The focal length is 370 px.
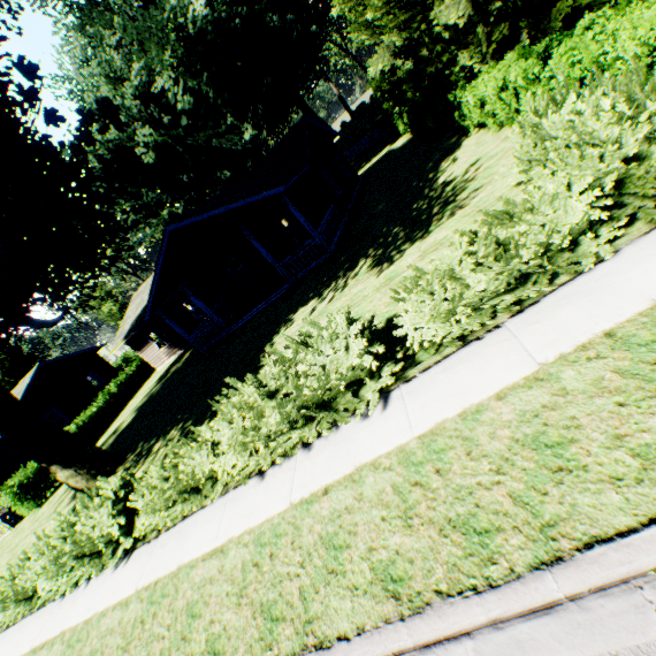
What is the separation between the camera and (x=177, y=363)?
2580 cm

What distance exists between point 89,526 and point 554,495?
9601mm

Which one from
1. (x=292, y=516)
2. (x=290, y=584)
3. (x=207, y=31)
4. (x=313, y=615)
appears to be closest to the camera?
(x=313, y=615)

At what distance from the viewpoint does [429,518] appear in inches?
153

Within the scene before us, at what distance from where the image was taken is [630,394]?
345 centimetres

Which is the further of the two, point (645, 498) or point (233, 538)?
point (233, 538)

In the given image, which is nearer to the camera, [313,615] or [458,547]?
[458,547]

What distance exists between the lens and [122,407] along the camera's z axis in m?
28.8

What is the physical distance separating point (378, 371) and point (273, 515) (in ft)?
9.28

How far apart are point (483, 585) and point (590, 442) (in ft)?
5.12

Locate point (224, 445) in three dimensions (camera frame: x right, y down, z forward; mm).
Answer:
(-2052, 2335, 7232)

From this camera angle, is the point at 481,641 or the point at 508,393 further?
the point at 508,393

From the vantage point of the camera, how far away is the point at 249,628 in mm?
4413

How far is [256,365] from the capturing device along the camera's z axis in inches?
491

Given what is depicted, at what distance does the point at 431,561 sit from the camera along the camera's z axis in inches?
140

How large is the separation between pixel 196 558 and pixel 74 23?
40980mm

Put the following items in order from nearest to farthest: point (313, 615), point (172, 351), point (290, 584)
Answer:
1. point (313, 615)
2. point (290, 584)
3. point (172, 351)

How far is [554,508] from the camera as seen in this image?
318 centimetres

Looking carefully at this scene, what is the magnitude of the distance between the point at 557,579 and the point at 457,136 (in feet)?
59.5

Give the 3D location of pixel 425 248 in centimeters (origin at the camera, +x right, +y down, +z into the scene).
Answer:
(253, -210, 974)

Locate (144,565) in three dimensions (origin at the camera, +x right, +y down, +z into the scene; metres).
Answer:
(-3.72, 4.81, 7.35)

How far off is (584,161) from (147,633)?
9.58m

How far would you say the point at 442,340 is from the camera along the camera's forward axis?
5.73 metres
